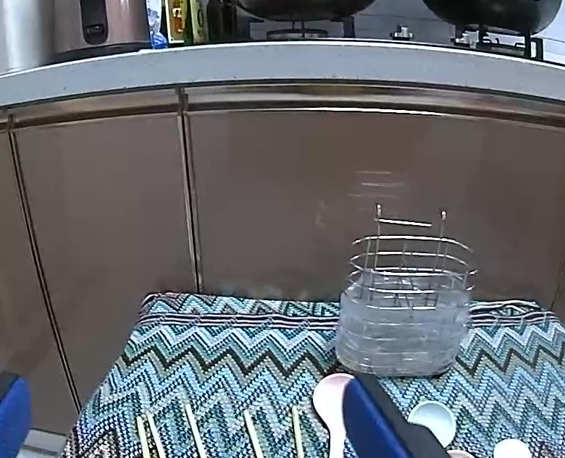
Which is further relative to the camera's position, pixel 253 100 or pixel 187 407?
pixel 253 100

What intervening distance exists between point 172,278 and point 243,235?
0.127 meters

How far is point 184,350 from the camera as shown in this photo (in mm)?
499

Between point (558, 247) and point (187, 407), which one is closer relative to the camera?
point (187, 407)

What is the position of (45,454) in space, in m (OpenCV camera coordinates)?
(-0.523, 0.523, 0.820)

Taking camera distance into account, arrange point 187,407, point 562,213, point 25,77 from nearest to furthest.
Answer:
point 187,407 → point 25,77 → point 562,213

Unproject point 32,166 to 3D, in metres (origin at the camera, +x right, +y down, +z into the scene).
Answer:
(-0.352, -0.096, 0.559)

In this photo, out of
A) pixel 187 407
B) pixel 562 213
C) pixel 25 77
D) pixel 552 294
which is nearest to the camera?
pixel 187 407

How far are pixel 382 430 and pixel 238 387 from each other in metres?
0.376

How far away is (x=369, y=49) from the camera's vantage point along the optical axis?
487 millimetres

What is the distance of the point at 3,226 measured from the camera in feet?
1.957

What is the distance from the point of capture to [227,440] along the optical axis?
377 mm

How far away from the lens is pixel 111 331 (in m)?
0.664

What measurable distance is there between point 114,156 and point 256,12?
39.1 cm

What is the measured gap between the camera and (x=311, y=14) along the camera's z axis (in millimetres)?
733

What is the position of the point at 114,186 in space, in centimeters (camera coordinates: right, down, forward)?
(-22.5, -6.0, 57.0)

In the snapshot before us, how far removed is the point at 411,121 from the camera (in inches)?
20.70

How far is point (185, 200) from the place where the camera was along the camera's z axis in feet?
1.889

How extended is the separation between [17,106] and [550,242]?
2.610 feet

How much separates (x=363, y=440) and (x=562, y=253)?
0.640 meters

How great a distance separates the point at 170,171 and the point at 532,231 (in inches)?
20.37

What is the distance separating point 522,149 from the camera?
1.747 ft

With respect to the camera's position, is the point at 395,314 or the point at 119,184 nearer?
the point at 395,314
